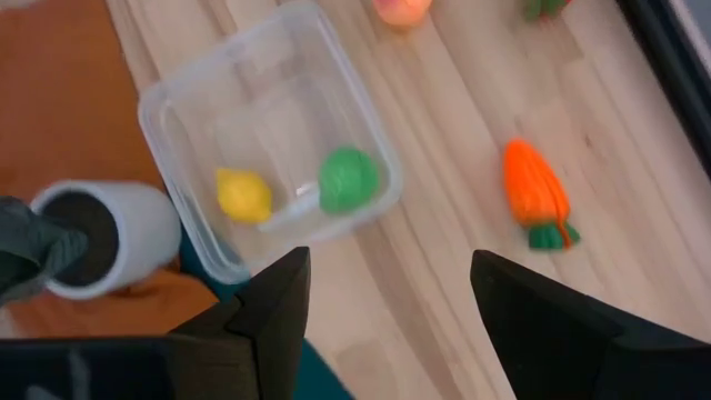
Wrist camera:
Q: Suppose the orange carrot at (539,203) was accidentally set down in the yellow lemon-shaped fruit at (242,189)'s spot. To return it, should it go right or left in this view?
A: right
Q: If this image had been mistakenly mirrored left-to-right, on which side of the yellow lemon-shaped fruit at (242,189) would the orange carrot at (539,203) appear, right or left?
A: left
